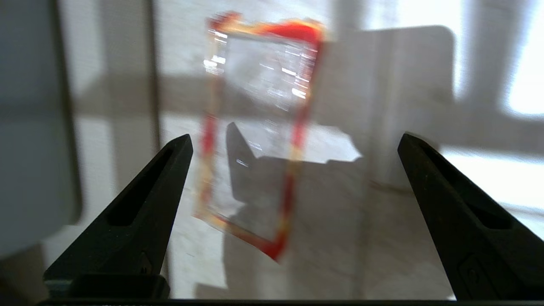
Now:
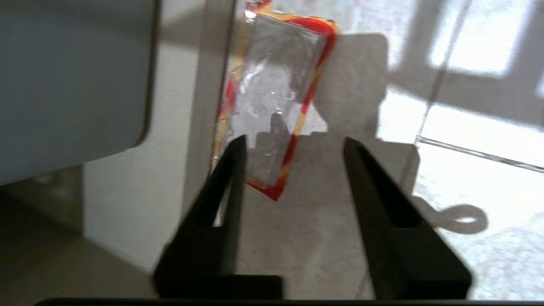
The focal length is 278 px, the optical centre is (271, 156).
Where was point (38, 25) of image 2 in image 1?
out of view
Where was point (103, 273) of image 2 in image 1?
out of view
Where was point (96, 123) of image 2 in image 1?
out of view
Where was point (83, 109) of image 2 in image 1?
out of view
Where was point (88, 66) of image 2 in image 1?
out of view
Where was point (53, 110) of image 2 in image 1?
out of view
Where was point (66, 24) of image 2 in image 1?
out of view
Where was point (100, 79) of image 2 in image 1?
out of view
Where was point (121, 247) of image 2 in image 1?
out of view
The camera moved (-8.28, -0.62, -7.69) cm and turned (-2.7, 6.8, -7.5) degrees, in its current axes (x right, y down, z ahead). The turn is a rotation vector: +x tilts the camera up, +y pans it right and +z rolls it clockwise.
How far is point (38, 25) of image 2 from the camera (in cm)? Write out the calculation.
Same point in image 1: out of view, so can't triangulate
Depth ≈ 12.9 cm
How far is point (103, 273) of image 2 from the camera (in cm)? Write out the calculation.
Same point in image 1: out of view, so can't triangulate
Depth ≈ 23.2 cm
